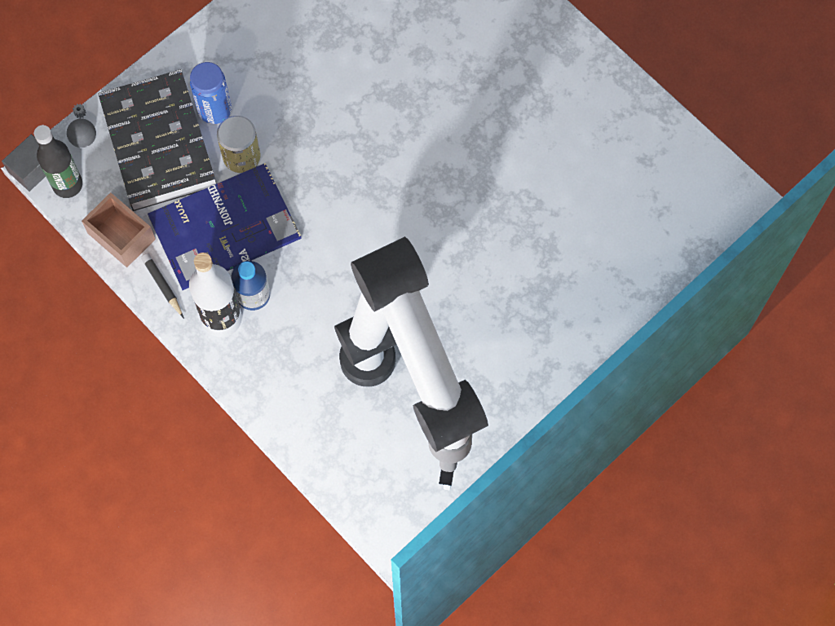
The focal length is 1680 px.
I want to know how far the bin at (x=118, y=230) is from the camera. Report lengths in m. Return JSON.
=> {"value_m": 3.23}
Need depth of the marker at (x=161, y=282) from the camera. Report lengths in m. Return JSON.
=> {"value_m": 3.18}
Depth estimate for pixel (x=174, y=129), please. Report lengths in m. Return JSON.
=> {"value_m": 3.27}
